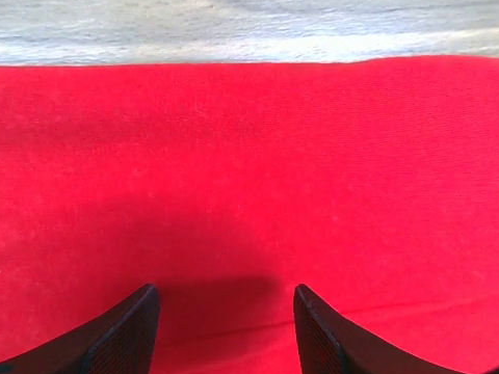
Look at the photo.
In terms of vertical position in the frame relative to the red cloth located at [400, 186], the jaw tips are further down.
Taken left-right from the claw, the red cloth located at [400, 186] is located 72 mm to the right.
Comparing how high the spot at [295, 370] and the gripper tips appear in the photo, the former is lower.
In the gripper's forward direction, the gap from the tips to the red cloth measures 44 mm.
